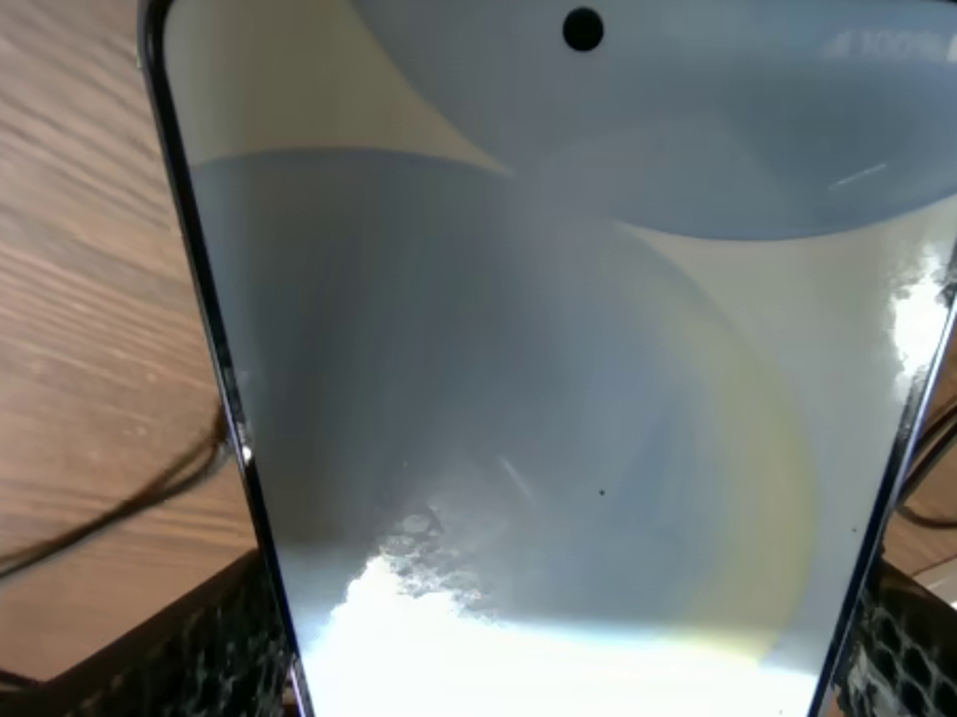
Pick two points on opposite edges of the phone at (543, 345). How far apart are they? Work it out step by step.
True size ≈ 7.4 cm
Edge pixels: (213, 345), (945, 345)
Size in pixels = 945 - 213 = 732 px
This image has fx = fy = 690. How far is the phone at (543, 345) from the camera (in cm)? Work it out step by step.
Depth = focal length · true size / size in pixels = 690 · 7.4 / 732 = 7.0 cm
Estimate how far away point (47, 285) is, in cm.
15.2
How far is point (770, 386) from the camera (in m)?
0.072
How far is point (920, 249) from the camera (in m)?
0.062
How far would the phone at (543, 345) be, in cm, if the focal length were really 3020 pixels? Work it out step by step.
Depth = focal length · true size / size in pixels = 3020 · 7.4 / 732 = 30.5 cm
